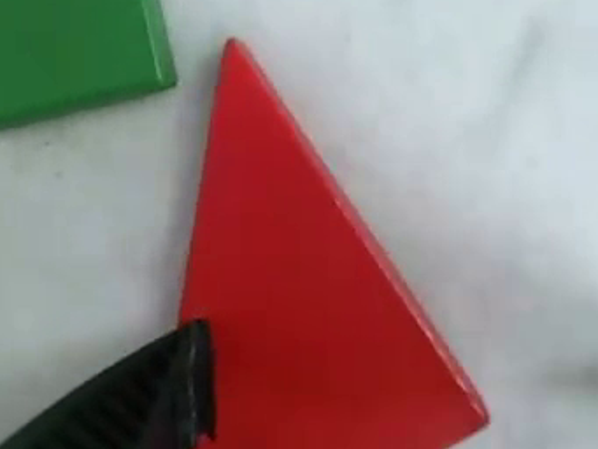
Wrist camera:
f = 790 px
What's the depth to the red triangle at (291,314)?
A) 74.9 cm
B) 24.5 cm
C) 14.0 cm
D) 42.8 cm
C
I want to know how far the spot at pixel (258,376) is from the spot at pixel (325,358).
1.3 cm
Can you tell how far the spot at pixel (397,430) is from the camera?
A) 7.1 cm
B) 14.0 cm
B
